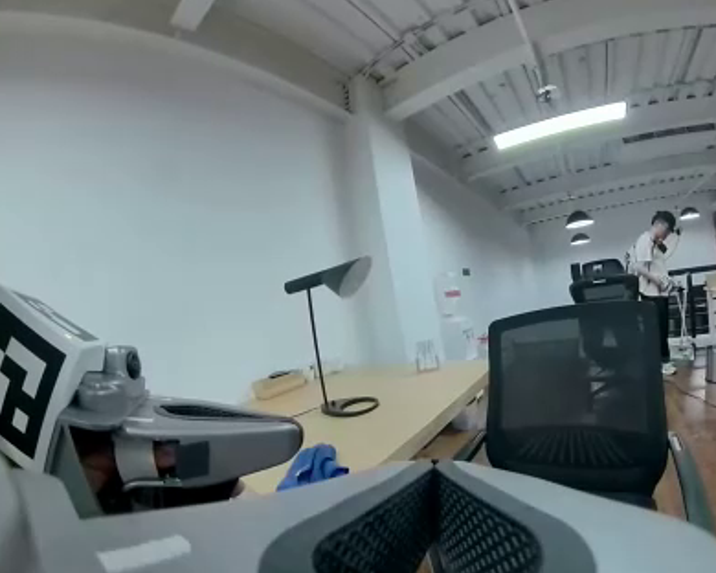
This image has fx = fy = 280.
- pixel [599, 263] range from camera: 148 centimetres
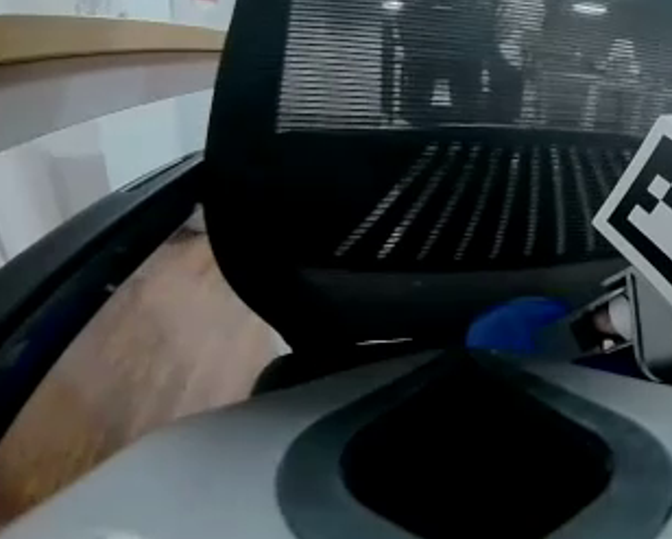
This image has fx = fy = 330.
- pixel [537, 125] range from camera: 21 centimetres
